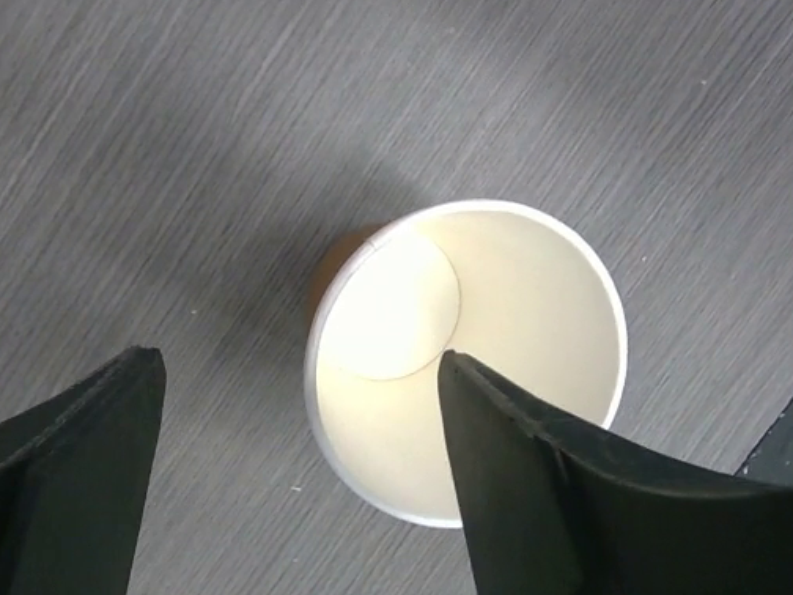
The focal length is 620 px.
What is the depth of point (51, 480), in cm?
8.5
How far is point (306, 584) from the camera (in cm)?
26.5
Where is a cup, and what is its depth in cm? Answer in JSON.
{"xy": [402, 288], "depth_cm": 24.9}
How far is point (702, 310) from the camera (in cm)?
27.2
